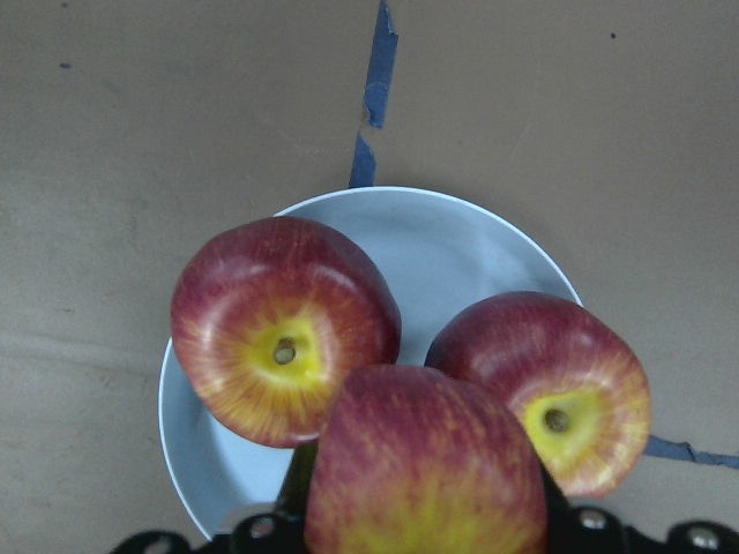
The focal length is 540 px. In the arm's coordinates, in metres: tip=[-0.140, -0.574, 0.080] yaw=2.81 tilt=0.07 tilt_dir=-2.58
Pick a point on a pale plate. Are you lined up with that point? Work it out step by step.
Pale plate: pixel (445, 253)
Going straight down, the gripper lands at: (390, 395)
Gap right in the image ~ 0.025 m
Gap up in the image ~ 0.063 m
Image right, in the arm's axes = (cos(yaw), sin(yaw)) = (cos(2.81), sin(2.81)) = (-0.946, 0.326)
Image up, in the arm's axes = (-sin(yaw), cos(yaw)) = (-0.326, -0.946)
Move = gap right * image right + gap up * image up = 0.025 * (-0.946, 0.326) + 0.063 * (-0.326, -0.946) = (-0.044, -0.051) m
Target = tip + move = (-0.140, -0.574) + (-0.044, -0.051) = (-0.184, -0.625) m
Distance to move = sqrt((-0.044)**2 + (-0.051)**2) = 0.067 m
Lined up (within 0.02 m)? 0.067 >= 0.02, so no
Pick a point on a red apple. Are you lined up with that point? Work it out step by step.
Red apple: pixel (570, 380)
Going straight down, the gripper lands at: (390, 395)
Gap right in the image ~ 0.052 m
Gap up in the image ~ 0.023 m
Image right, in the arm's axes = (cos(yaw), sin(yaw)) = (cos(2.81), sin(2.81)) = (-0.946, 0.326)
Image up, in the arm's axes = (-sin(yaw), cos(yaw)) = (-0.326, -0.946)
Move = gap right * image right + gap up * image up = 0.052 * (-0.946, 0.326) + 0.023 * (-0.326, -0.946) = (-0.057, -0.005) m
Target = tip + move = (-0.140, -0.574) + (-0.057, -0.005) = (-0.197, -0.579) m
Distance to move = sqrt((-0.057)**2 + (-0.005)**2) = 0.057 m
Lined up (within 0.02 m)? 0.057 >= 0.02, so no
